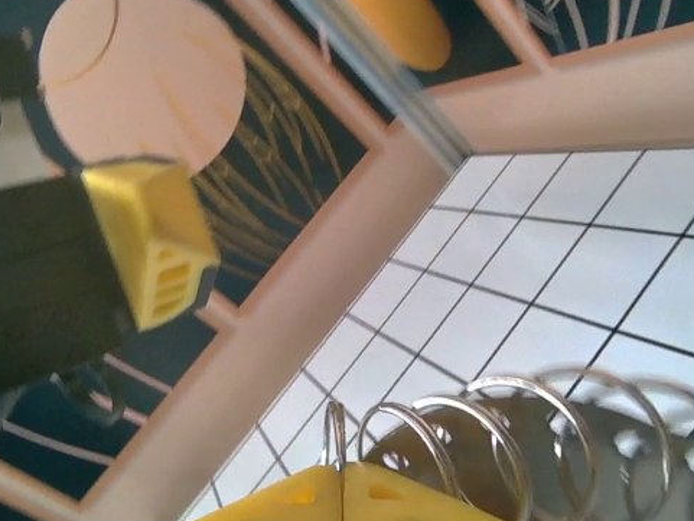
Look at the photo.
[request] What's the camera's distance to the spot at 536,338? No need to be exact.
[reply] 21 in
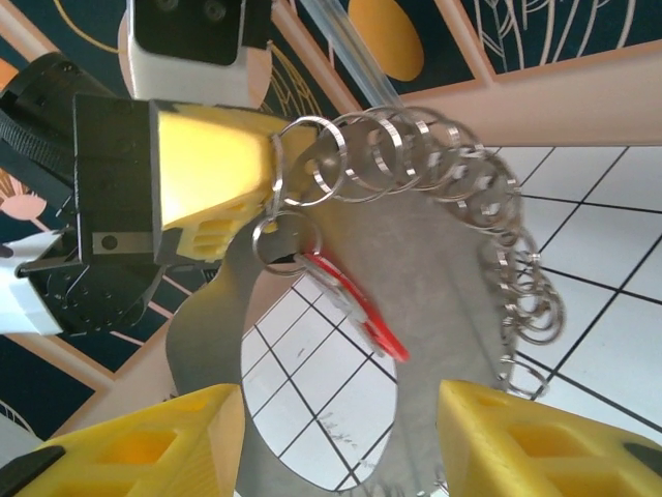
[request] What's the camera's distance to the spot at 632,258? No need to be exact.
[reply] 15 in
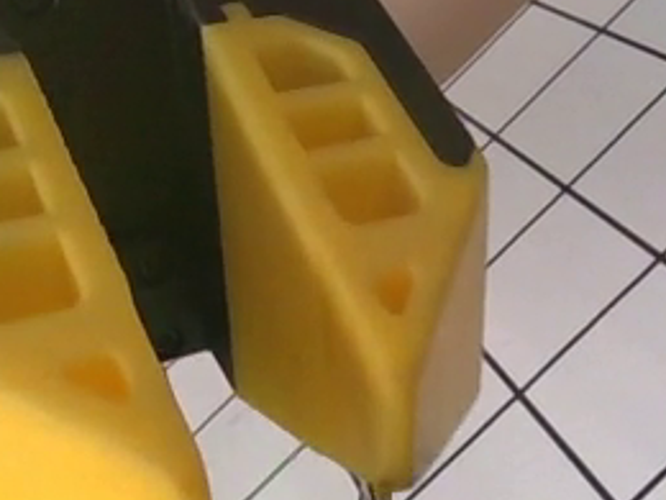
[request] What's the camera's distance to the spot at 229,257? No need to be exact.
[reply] 6 in
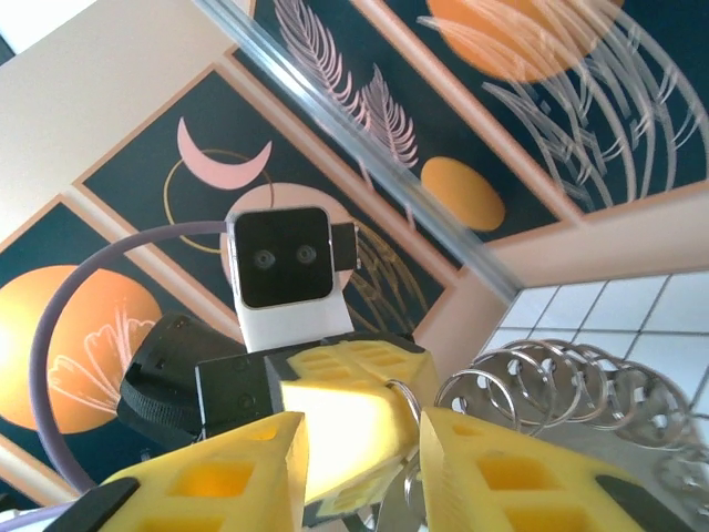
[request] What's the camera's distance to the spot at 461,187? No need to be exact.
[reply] 31 in
